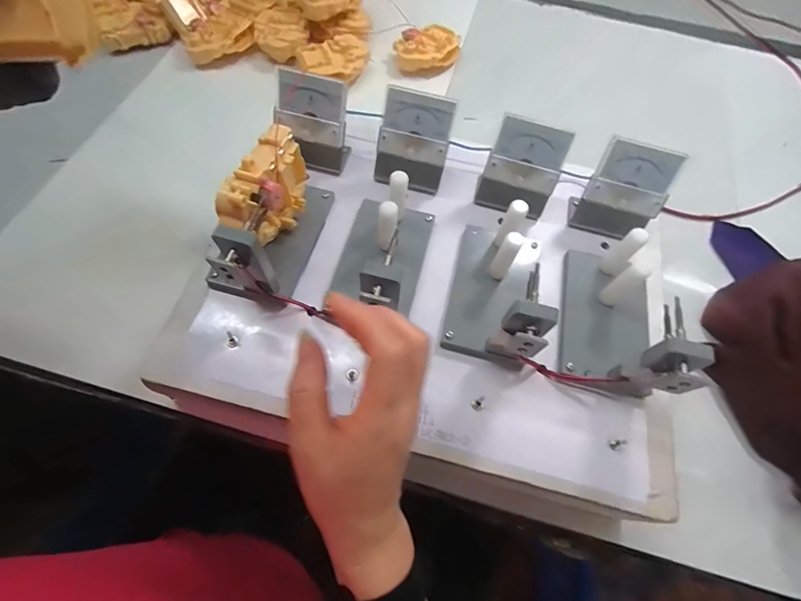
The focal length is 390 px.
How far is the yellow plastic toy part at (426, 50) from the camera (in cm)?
55.0
